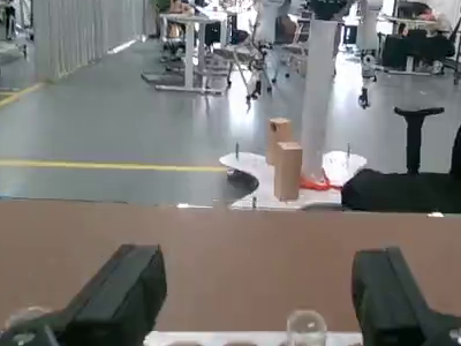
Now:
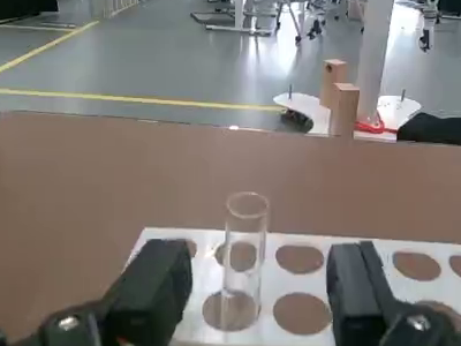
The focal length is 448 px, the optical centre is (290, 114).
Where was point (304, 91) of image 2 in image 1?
[251, 150]
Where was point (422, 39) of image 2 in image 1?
[361, 97]
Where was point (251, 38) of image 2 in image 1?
[202, 97]
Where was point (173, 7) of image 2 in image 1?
[123, 68]
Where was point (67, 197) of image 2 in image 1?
out of view
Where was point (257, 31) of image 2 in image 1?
[208, 90]
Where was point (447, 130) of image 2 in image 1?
[387, 188]
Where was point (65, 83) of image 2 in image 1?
[1, 150]
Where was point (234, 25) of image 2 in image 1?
[184, 85]
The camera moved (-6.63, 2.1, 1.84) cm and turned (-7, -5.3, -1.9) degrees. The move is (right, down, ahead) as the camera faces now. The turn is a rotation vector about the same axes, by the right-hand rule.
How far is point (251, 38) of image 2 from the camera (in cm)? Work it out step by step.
Same point in image 1: (202, 97)
Lens distortion: small
Without the rotation = (202, 97) rotated by (7, 5.3, 1.9) degrees = (245, 40)
Shift in x = 245 - 251 = -6 px, too small to triangulate
Estimated depth: about 420.8 cm
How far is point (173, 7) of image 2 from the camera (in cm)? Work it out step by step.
Same point in image 1: (123, 68)
Lens distortion: small
Without the rotation = (123, 68) rotated by (7, 5.3, 1.9) degrees = (168, 9)
Shift in x = 168 - 173 = -5 px, too small to triangulate
Estimated depth: about 529.1 cm
